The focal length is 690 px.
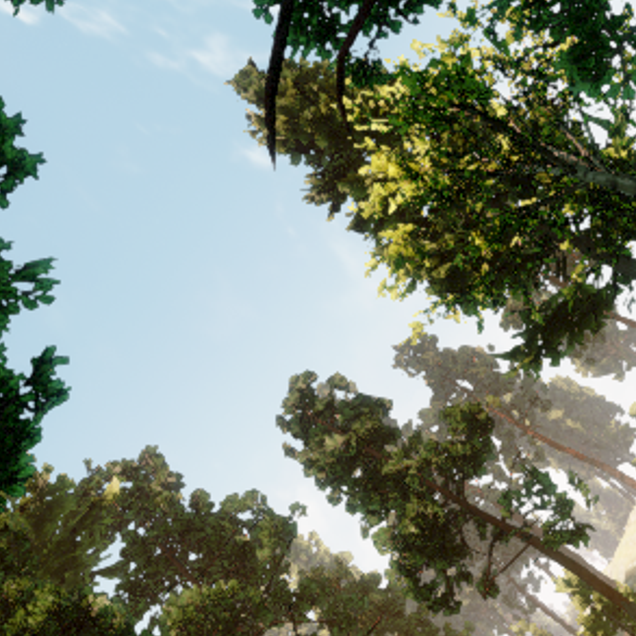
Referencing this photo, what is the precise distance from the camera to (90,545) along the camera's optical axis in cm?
4067

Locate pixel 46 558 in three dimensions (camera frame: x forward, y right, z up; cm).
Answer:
(3910, -1388, -1258)

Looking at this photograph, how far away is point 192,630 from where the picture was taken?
34.9 meters

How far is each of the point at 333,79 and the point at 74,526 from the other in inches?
1064

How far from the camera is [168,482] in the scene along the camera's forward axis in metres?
43.2

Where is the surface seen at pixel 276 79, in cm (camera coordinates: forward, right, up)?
(738, -39, 254)

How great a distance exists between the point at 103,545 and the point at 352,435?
21421mm

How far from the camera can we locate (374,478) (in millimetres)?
30879

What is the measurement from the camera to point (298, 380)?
35.4m

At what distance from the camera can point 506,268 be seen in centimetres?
2536

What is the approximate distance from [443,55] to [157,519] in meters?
34.1

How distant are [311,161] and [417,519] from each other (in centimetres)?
1926

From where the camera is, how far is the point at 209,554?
1679 inches

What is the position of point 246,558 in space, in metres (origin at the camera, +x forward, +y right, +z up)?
(38.80, -3.55, -12.96)

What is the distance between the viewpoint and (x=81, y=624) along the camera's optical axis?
2771cm

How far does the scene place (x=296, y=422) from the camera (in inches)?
1357
